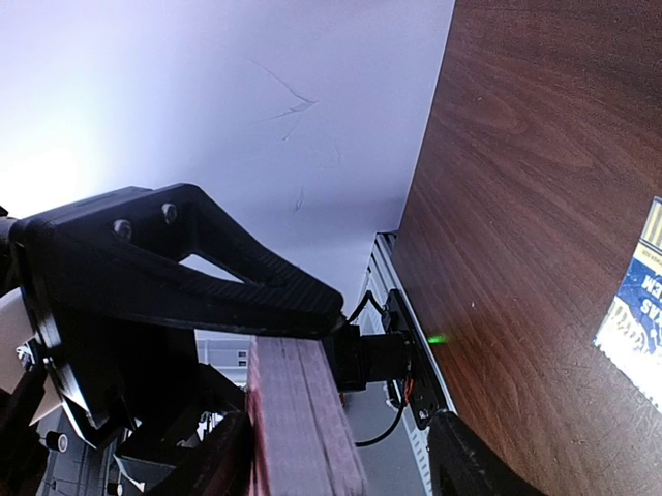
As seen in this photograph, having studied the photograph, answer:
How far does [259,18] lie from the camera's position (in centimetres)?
36.3

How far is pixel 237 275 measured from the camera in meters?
0.108

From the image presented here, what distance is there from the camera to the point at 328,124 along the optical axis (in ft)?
1.526

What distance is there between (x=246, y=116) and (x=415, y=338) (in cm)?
36.6

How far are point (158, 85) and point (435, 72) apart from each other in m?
0.372

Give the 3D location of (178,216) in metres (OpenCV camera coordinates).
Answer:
(-0.053, -0.010, 0.109)

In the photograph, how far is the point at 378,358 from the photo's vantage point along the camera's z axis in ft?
1.352

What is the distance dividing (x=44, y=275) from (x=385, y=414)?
0.550m

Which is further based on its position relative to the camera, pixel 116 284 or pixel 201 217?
pixel 201 217

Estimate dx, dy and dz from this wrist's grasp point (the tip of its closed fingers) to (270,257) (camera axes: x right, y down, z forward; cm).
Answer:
(-2.1, -5.1, 1.2)

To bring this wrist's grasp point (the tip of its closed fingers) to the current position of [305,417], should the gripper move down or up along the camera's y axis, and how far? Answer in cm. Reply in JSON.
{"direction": "up", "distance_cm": 2.3}

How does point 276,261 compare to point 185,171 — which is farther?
point 185,171

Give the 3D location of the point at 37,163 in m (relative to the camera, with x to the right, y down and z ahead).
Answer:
(-0.474, -0.130, 0.407)

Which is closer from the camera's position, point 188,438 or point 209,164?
point 188,438

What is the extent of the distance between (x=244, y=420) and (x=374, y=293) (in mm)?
521

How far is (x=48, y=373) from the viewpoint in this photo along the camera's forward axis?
0.310ft

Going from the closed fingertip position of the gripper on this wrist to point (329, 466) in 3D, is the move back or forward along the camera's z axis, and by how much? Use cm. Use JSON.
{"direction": "back", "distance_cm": 4.2}

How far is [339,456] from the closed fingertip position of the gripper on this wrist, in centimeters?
4.4

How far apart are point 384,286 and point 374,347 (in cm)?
15.7

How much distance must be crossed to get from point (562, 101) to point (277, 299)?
244mm

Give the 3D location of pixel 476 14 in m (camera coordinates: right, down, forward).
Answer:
(0.147, -0.241, 0.292)

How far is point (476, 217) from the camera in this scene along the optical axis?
31.9 cm

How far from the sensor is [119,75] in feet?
1.208

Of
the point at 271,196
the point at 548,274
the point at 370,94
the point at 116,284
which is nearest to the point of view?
the point at 116,284

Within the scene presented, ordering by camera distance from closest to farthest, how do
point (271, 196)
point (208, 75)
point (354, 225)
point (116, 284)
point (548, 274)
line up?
point (116, 284) → point (548, 274) → point (208, 75) → point (271, 196) → point (354, 225)

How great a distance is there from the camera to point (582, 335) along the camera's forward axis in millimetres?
188

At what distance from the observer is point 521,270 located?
0.255 meters
